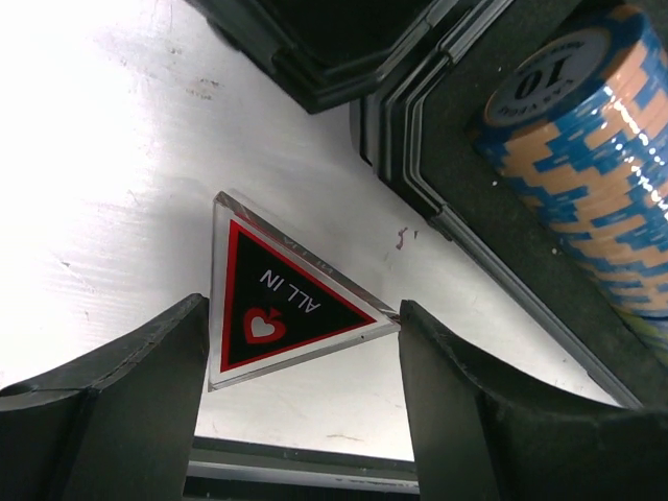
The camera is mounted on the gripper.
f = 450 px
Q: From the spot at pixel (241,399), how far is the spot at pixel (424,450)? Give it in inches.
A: I'd say 3.8 inches.
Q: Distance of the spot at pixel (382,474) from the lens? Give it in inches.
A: About 8.7 inches.
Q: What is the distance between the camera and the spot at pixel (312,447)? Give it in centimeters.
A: Maybe 20.2 centimeters.
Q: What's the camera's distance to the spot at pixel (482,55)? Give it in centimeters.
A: 9.4 centimeters from the camera.
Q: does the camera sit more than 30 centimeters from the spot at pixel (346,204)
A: no
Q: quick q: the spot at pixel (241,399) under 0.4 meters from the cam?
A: yes
